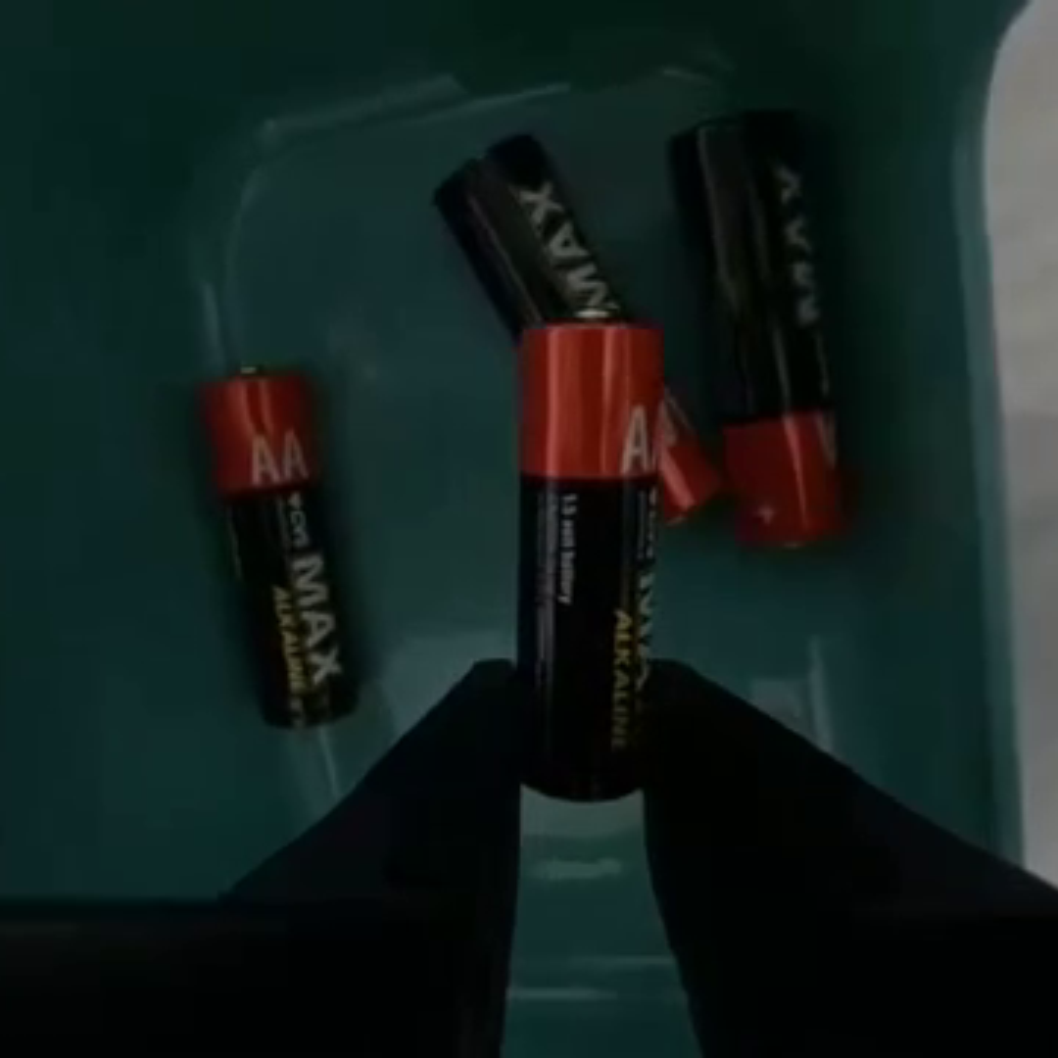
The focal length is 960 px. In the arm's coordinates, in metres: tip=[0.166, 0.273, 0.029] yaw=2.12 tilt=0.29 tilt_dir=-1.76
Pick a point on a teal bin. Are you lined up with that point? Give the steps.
Teal bin: at (86, 195)
Going straight down, the gripper lands at: (570, 703)
Error right in the image ≈ -0.060 m
Error up in the image ≈ 0.060 m
Image right, in the arm's axes = (cos(yaw), sin(yaw)) = (cos(2.12), sin(2.12)) = (-0.522, 0.853)
Image up, in the arm's axes = (-sin(yaw), cos(yaw)) = (-0.853, -0.522)
Move = error right * image right + error up * image up = -0.060 * (-0.522, 0.853) + 0.060 * (-0.853, -0.522) = (-0.020, -0.082) m
New position = tip + move = (0.166, 0.273) + (-0.020, -0.082) = (0.146, 0.191) m
Distance to move = sqrt((-0.020)^2 + (-0.082)^2) = 0.084 m
Lined up (within 0.02 m)? 0.084 >= 0.02, so no
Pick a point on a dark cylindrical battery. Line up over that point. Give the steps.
Dark cylindrical battery: at (589, 362)
Going straight down, the gripper lands at: (570, 703)
Error right in the image ≈ 0.003 m
Error up in the image ≈ 0.038 m
Image right, in the arm's axes = (cos(yaw), sin(yaw)) = (cos(2.12), sin(2.12)) = (-0.522, 0.853)
Image up, in the arm's axes = (-sin(yaw), cos(yaw)) = (-0.853, -0.522)
Move = error right * image right + error up * image up = 0.003 * (-0.522, 0.853) + 0.038 * (-0.853, -0.522) = (-0.034, -0.017) m
New position = tip + move = (0.166, 0.273) + (-0.034, -0.017) = (0.132, 0.256) m
Distance to move = sqrt((-0.034)^2 + (-0.017)^2) = 0.038 m
Lined up to begin with (within 0.02 m)? 0.038 >= 0.02, so no
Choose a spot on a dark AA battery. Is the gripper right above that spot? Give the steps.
Dark AA battery: at (742, 157)
Going straight down, the gripper lands at: (570, 703)
Error right in the image ≈ 0.017 m
Error up in the image ≈ 0.061 m
Image right, in the arm's axes = (cos(yaw), sin(yaw)) = (cos(2.12), sin(2.12)) = (-0.522, 0.853)
Image up, in the arm's axes = (-sin(yaw), cos(yaw)) = (-0.853, -0.522)
Move = error right * image right + error up * image up = 0.017 * (-0.522, 0.853) + 0.061 * (-0.853, -0.522) = (-0.061, -0.017) m
New position = tip + move = (0.166, 0.273) + (-0.061, -0.017) = (0.105, 0.256) m
Distance to move = sqrt((-0.061)^2 + (-0.017)^2) = 0.063 m
Lined up (within 0.02 m)? 0.063 >= 0.02, so no
